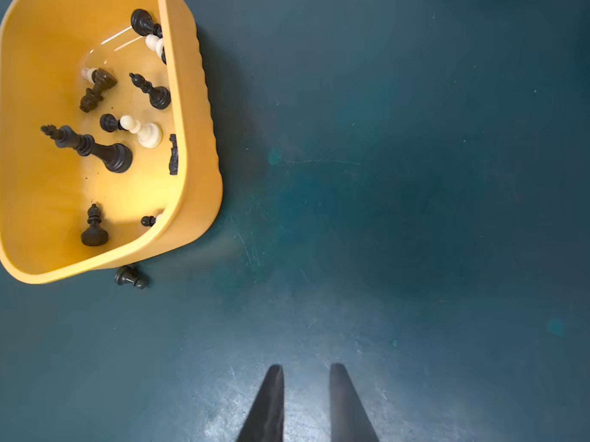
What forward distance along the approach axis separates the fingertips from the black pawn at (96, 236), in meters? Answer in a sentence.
The forward distance from the fingertips along the gripper's pointing direction to the black pawn at (96, 236) is 0.157 m.

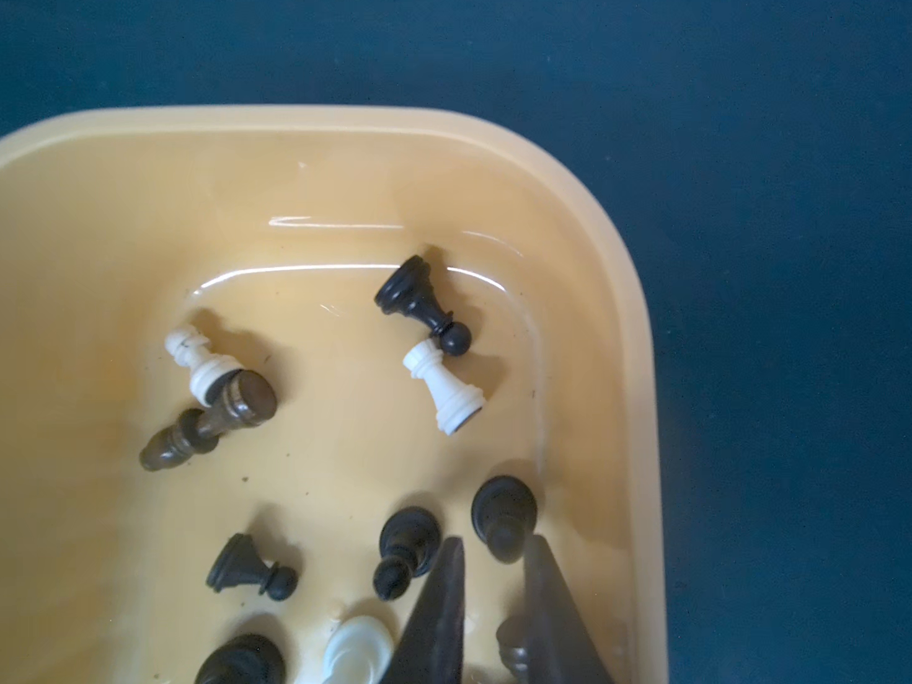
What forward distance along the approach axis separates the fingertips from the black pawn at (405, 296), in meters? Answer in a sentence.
The forward distance from the fingertips along the gripper's pointing direction to the black pawn at (405, 296) is 0.062 m.

